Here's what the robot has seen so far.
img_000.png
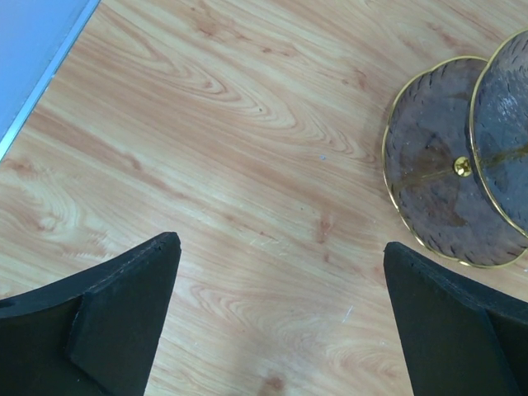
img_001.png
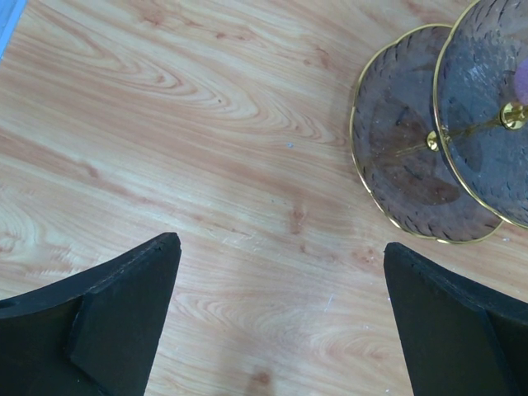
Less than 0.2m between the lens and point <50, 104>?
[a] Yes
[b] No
b
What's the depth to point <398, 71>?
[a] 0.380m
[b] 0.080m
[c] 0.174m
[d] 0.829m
a
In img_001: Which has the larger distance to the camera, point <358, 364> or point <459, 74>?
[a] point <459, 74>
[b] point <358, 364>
b
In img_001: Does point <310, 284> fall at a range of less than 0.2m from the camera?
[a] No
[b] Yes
a
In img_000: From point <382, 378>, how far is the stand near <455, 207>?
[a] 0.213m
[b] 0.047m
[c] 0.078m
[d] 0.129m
a
